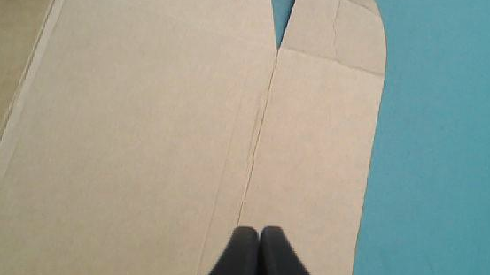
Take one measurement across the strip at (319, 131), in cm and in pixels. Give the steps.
True span ≈ 9.9 cm
Endpoints: (263, 122), (373, 140)
Span in the image = sqrt((373 - 263)^2 + (140 - 122)^2) = 111 px
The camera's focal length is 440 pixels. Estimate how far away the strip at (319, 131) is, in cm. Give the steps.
Distance from the camera = focal length * true span / span in the image = 440 * 9.9 / 111 = 39.2 cm
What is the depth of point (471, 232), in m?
0.381
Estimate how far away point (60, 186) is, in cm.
32.7
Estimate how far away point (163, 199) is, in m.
0.339
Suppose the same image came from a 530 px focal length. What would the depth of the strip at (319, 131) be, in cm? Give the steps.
Distance from the camera = focal length * true span / span in the image = 530 * 9.9 / 111 = 47.3 cm
